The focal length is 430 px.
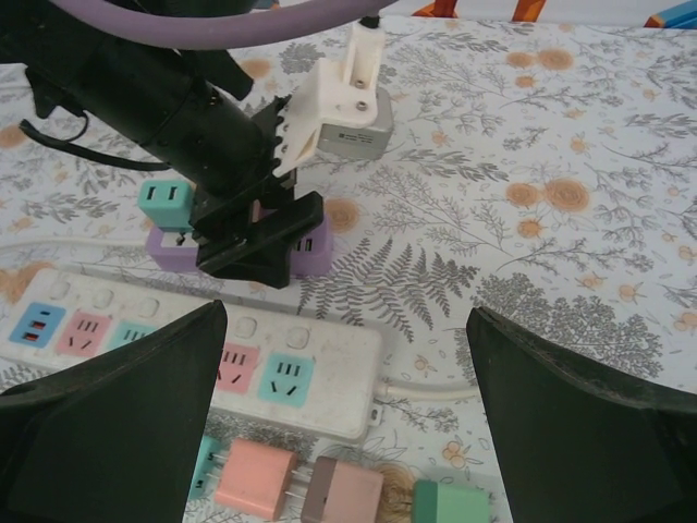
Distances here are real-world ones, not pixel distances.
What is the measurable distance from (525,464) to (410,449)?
22.0cm

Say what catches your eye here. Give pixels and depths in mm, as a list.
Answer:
- teal block [166, 202]: 333 mm

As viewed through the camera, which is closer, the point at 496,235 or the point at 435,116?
the point at 496,235

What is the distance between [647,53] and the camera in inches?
19.43

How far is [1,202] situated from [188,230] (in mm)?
247

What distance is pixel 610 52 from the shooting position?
0.50 meters

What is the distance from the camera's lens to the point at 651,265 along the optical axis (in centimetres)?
36.0

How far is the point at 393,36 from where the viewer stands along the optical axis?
0.54m

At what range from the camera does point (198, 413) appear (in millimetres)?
125

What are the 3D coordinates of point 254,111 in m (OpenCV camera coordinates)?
(-0.111, -0.170, 0.491)

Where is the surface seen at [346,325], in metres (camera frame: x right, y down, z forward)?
(-0.003, 0.049, 0.321)

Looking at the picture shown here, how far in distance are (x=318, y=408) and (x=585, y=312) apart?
0.741 feet

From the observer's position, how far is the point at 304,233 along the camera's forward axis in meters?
0.28

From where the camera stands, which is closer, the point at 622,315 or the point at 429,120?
the point at 622,315

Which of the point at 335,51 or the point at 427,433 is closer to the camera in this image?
the point at 427,433

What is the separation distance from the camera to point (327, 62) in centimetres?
24.6

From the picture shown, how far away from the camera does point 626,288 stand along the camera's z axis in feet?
1.15

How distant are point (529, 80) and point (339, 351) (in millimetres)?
387
